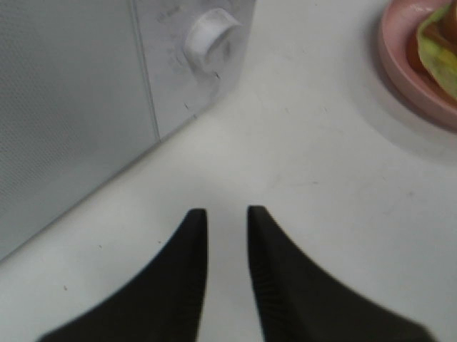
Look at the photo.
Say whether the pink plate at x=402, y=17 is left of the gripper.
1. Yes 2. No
2

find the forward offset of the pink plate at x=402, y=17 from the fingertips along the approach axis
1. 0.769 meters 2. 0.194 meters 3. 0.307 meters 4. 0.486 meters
3

